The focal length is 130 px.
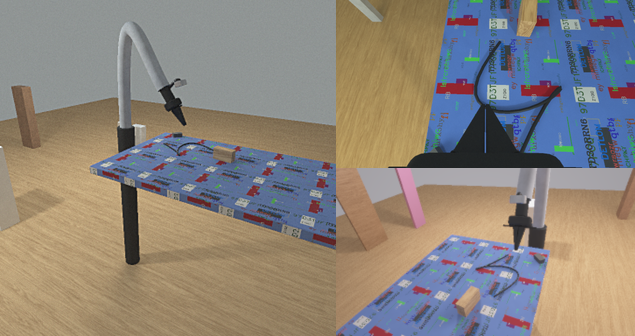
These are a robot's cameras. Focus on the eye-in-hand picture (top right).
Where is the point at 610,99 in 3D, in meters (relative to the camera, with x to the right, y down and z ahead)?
(0.239, 0.029, 0.244)

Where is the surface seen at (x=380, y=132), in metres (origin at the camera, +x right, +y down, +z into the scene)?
(-0.847, 0.396, 1.033)

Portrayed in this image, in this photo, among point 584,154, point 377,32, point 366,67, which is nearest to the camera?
point 584,154

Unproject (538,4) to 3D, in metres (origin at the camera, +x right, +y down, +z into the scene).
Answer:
(0.133, -0.201, 0.323)

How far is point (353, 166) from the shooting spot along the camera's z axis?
962mm

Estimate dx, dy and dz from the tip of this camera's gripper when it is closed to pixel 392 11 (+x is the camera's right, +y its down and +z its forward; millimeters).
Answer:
(-1049, -847, 1280)

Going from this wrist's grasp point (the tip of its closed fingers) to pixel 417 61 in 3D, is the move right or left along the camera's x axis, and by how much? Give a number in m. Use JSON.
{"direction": "left", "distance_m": 0.659}

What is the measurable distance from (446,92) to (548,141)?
0.687 ft

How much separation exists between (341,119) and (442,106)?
4.667 feet

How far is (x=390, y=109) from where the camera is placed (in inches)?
42.97

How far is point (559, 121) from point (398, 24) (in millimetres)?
1734

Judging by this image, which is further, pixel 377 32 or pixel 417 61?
pixel 377 32

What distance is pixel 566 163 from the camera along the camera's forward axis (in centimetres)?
21.3

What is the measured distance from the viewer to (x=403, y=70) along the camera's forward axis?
1206mm

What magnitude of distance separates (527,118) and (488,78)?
0.11 meters

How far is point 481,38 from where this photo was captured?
11.59 inches

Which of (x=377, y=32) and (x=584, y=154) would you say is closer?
(x=584, y=154)

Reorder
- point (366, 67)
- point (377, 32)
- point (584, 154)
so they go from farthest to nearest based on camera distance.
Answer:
point (377, 32)
point (366, 67)
point (584, 154)

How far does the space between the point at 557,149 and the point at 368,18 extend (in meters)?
2.04

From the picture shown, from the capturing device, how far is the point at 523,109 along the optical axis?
0.24 meters

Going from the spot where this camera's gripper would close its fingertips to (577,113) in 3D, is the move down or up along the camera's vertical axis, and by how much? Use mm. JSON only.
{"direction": "down", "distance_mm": 24}

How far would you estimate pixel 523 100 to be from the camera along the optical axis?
248 millimetres

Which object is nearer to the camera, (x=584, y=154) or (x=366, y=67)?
(x=584, y=154)

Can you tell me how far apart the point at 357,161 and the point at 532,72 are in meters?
1.43

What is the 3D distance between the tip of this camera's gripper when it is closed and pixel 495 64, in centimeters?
13.6

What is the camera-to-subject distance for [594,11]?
0.31m

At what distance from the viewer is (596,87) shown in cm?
25.2
